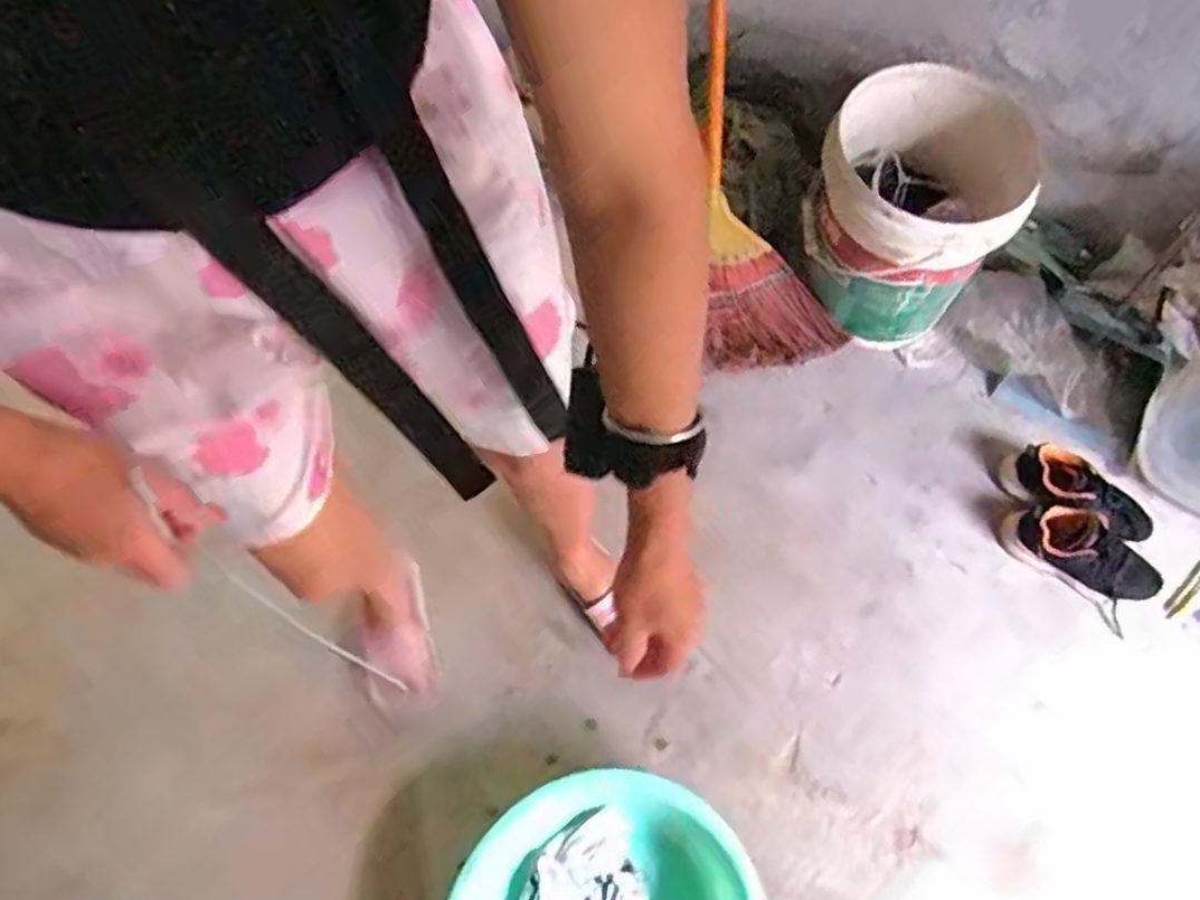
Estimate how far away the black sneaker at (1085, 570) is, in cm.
119.3
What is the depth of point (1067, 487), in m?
1.188
